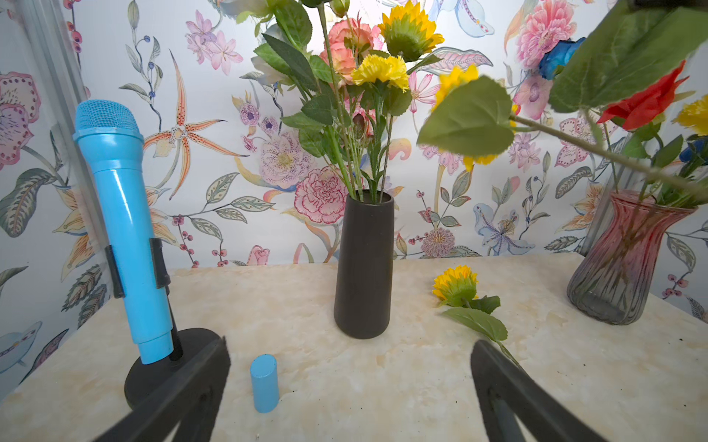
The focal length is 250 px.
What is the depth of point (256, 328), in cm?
40.8
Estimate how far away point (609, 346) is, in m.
0.406
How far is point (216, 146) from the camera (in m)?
0.492
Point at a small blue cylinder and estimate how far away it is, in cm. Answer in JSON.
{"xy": [264, 382], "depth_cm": 28.0}
